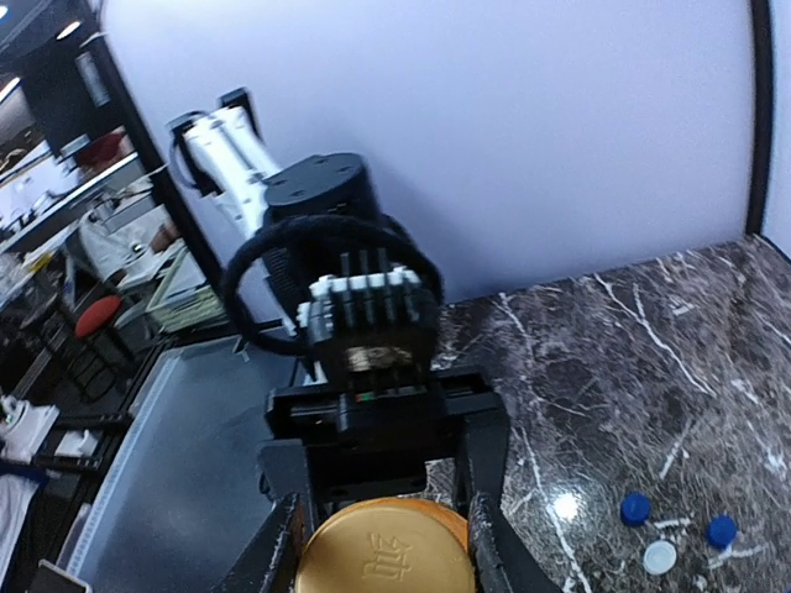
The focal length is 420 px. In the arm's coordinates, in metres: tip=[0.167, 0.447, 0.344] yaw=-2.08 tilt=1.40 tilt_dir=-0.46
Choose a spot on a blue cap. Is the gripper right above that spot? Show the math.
Blue cap: pixel (634, 508)
Going straight down, the gripper lands at: (385, 512)
Error right in the image ~ 0.162 m
Error up in the image ~ 0.102 m
Image right, in the arm's axes = (cos(yaw), sin(yaw)) = (cos(-2.08), sin(-2.08)) = (-0.487, -0.873)
Image up, in the arm's axes = (-sin(yaw), cos(yaw)) = (0.873, -0.487)
Move = error right * image right + error up * image up = 0.162 * (-0.487, -0.873) + 0.102 * (0.873, -0.487) = (0.010, -0.191) m
Goal = tip + move = (0.167, 0.447) + (0.010, -0.191) = (0.177, 0.256) m
Length of the move = sqrt(0.010**2 + (-0.191)**2) = 0.191 m
Lined up (within 0.02 m)? 0.191 >= 0.02, so no
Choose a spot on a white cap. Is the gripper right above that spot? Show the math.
White cap: pixel (660, 557)
Going straight down, the gripper lands at: (385, 512)
Error right in the image ~ 0.171 m
Error up in the image ~ 0.044 m (measured parallel to the ground, though from here the point appears below the landing spot)
Image right, in the arm's axes = (cos(yaw), sin(yaw)) = (cos(-2.08), sin(-2.08)) = (-0.487, -0.873)
Image up, in the arm's axes = (-sin(yaw), cos(yaw)) = (0.873, -0.487)
Move = error right * image right + error up * image up = 0.171 * (-0.487, -0.873) + 0.044 * (0.873, -0.487) = (-0.045, -0.171) m
Goal = tip + move = (0.167, 0.447) + (-0.045, -0.171) = (0.122, 0.276) m
Length of the move = sqrt((-0.045)**2 + (-0.171)**2) = 0.177 m
Lined up (within 0.02 m)? 0.177 >= 0.02, so no
